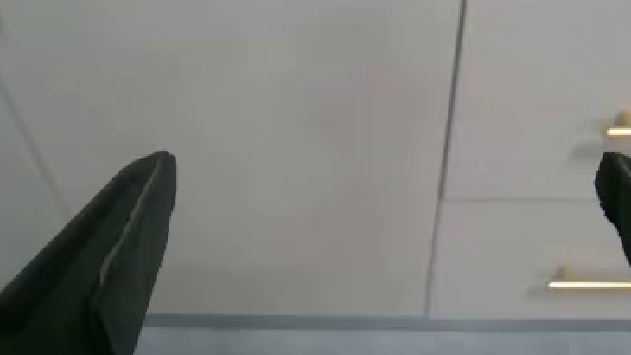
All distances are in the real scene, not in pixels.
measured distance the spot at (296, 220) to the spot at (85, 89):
28 centimeters
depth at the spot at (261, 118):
57 centimeters
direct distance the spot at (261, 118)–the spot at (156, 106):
10 centimeters
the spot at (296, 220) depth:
69 centimeters
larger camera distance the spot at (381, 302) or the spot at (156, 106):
The spot at (381, 302)
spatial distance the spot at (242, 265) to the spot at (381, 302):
21 centimeters
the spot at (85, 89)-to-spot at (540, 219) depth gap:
13 centimeters
